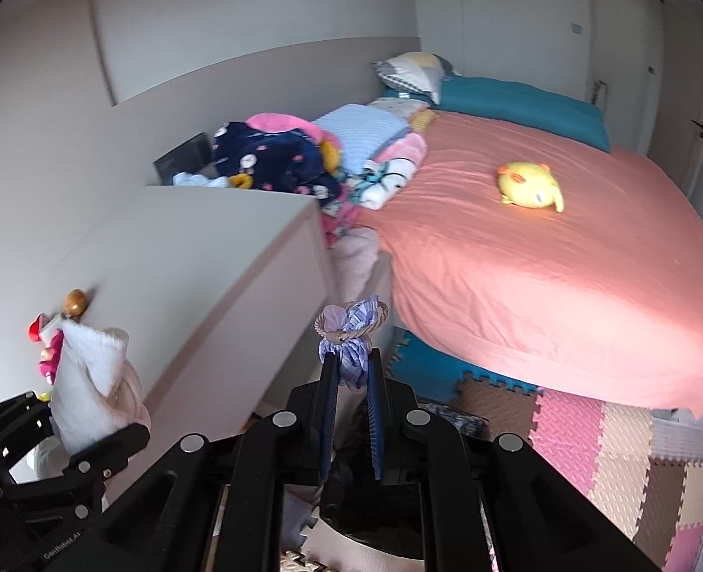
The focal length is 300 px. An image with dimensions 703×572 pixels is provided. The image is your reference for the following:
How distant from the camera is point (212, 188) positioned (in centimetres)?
45.6

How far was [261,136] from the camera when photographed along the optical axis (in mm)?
626

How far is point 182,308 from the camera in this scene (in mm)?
271

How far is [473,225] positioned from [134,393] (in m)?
0.796

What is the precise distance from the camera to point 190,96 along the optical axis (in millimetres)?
582

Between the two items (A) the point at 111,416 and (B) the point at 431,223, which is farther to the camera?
(B) the point at 431,223

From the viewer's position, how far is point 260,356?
1.181 ft

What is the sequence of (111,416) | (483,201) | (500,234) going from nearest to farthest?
(111,416) < (500,234) < (483,201)

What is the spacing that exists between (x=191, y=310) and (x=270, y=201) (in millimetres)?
189

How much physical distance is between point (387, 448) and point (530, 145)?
4.967 ft

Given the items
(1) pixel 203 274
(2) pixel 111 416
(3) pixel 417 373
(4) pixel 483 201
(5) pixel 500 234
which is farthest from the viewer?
(3) pixel 417 373

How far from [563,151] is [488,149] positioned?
452 mm

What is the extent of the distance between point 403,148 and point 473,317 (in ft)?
1.958

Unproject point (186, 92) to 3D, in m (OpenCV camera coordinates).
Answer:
(-0.424, -0.498, 0.568)

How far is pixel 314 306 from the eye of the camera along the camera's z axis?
1.533 ft

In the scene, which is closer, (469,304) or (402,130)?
(469,304)

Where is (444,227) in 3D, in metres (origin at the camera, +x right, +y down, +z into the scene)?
(0.242, -0.153, 0.749)

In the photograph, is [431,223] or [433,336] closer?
[431,223]

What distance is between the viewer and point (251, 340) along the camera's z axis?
33.6 cm

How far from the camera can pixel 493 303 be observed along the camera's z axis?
2.320ft

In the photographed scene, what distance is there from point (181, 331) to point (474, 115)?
1.796 meters

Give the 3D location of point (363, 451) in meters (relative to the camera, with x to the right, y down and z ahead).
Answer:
(0.032, 0.432, 0.702)

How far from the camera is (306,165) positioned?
590 mm
